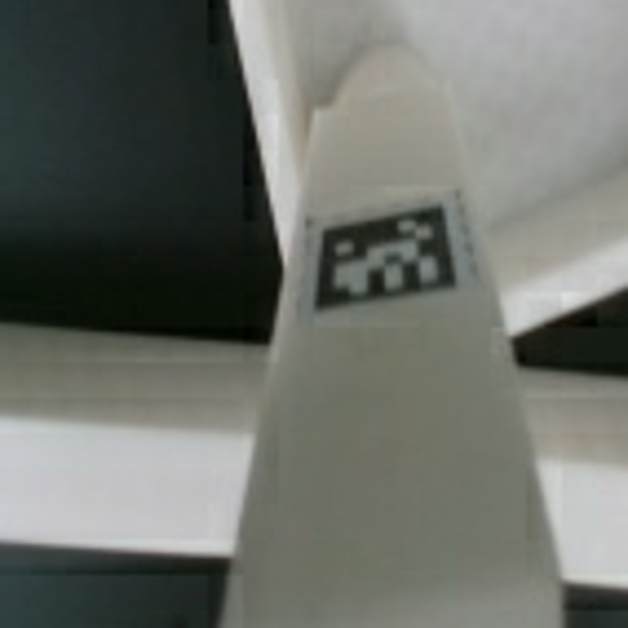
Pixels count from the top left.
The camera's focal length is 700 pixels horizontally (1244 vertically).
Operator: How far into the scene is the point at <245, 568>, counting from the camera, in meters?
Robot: 0.068 meters.
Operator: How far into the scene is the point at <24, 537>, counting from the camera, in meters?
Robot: 0.186 meters.
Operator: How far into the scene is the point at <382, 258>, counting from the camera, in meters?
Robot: 0.102 meters.
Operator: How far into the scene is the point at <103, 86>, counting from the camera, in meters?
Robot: 0.188 meters.
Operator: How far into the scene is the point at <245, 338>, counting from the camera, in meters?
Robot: 0.202 meters.
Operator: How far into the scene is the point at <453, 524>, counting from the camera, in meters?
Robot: 0.066 meters.
